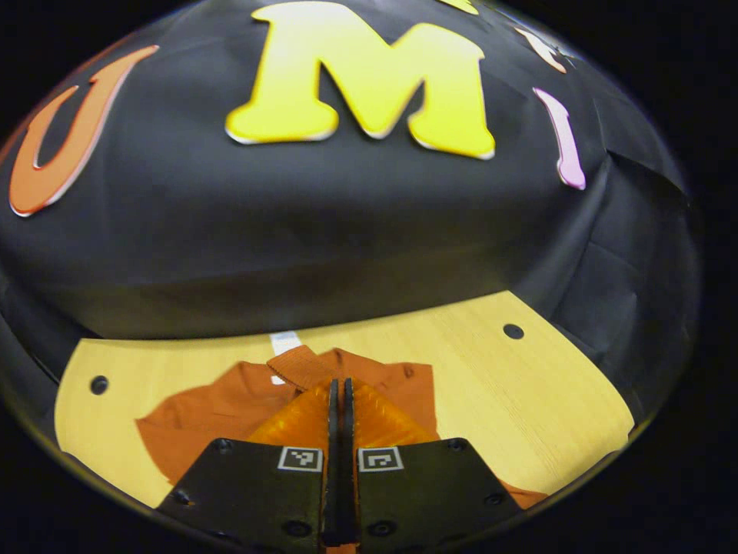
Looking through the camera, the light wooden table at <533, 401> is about 28.0 centimetres away.
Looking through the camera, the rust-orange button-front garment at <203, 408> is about 23.2 centimetres away.
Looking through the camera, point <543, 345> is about 40.5 centimetres away.
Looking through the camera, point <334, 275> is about 31.5 centimetres away.
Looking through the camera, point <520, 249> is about 42.4 centimetres away.
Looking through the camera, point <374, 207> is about 26.9 centimetres away.
